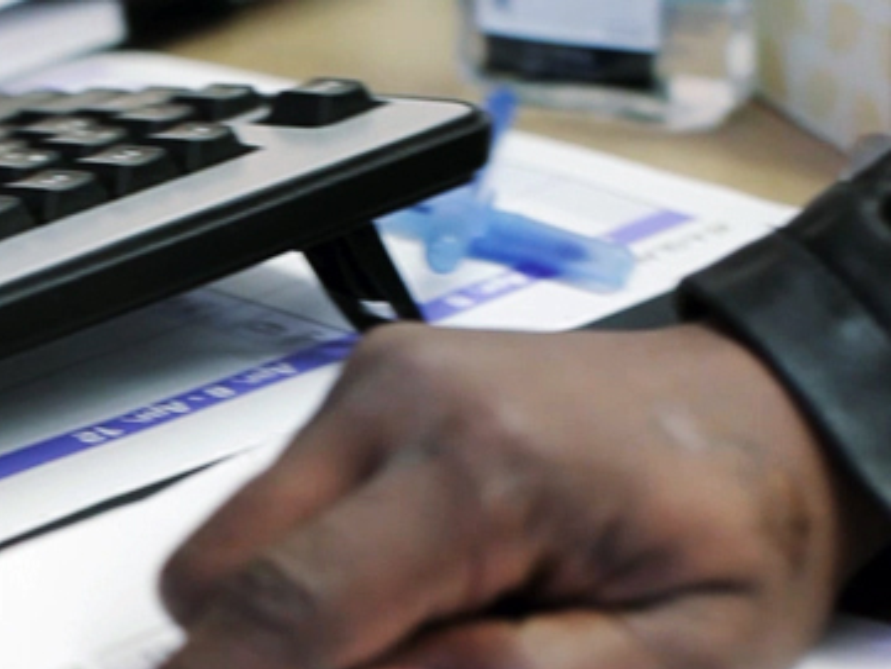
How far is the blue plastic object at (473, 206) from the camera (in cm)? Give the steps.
Endpoints: (378, 224), (634, 264)
Real span ≈ 5.7 cm
Span in pixels = √((634 − 378)² + (264 − 224)²) = 259 px
Focal length ≈ 4780 px
Distance from the camera = focal length × real span ÷ span in pixels = 4780 × 5.7 ÷ 259 = 105.2 cm
